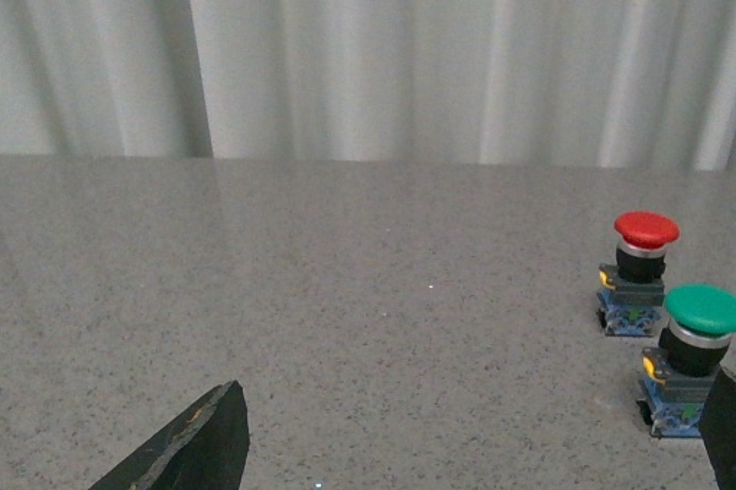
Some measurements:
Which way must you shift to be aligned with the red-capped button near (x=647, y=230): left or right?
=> right
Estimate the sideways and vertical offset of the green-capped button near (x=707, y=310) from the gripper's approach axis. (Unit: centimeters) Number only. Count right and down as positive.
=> (12.9, 8.3)
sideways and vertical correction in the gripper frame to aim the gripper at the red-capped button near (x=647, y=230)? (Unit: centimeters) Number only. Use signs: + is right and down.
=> (13.3, 8.5)
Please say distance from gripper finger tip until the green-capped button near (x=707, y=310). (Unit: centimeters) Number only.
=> 21.3
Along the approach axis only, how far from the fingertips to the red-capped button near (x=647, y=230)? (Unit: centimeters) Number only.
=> 23.8
